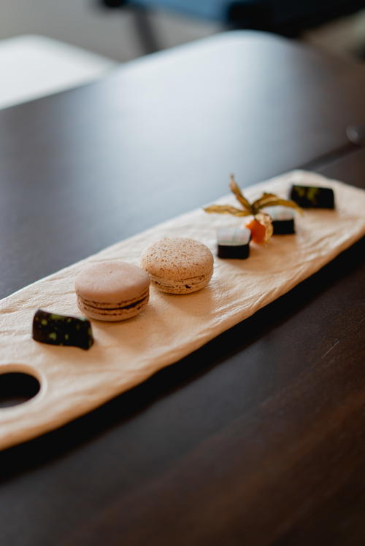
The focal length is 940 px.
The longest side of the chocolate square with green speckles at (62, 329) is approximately 33 mm.
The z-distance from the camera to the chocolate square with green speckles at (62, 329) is 505 mm.
